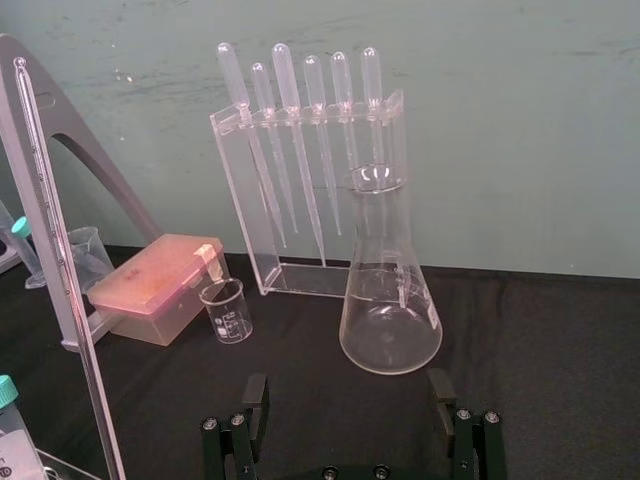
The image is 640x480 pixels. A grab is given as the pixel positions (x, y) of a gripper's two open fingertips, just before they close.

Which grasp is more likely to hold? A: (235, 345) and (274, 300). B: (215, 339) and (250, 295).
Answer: B

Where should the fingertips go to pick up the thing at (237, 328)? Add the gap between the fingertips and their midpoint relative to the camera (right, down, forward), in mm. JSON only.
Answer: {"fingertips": [[208, 337], [247, 294]], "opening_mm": 62, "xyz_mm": [-90, 66, 376]}

